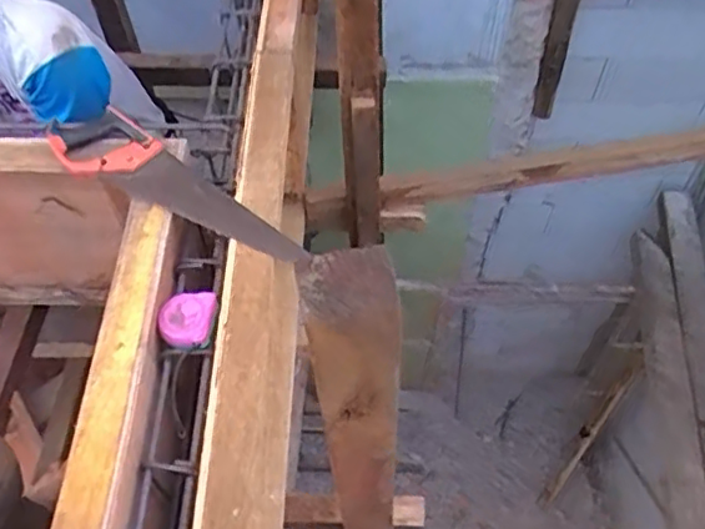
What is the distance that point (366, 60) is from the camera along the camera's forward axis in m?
1.147

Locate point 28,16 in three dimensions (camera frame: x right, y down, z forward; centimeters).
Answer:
(-60.8, -46.4, 135.1)

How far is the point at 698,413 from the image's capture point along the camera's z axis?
212.1 centimetres

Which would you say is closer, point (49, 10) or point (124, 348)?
point (124, 348)

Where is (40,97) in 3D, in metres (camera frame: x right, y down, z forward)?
(-0.606, -0.324, 1.400)

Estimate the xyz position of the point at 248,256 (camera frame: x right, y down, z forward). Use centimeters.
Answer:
(-14.6, -1.1, 101.2)

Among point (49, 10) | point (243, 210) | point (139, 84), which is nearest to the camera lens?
point (243, 210)

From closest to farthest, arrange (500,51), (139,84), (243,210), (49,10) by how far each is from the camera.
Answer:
1. (243,210)
2. (49,10)
3. (139,84)
4. (500,51)

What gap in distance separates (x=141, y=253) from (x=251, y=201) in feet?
0.583

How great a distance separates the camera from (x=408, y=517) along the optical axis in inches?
47.75

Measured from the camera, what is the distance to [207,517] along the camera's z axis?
818 millimetres

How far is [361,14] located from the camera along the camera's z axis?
1.070 metres

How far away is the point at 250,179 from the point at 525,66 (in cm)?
128.3

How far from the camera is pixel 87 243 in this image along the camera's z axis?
1273 millimetres

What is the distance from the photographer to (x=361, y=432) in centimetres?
68.0

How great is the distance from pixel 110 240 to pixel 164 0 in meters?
0.947

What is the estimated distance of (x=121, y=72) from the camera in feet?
5.117

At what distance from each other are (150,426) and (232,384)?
5.13 inches

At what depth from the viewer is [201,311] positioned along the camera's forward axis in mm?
985

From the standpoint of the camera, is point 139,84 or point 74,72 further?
point 139,84

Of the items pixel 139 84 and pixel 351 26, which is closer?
pixel 351 26

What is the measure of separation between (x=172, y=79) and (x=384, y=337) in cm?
141.6

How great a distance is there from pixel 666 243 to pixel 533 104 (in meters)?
0.708
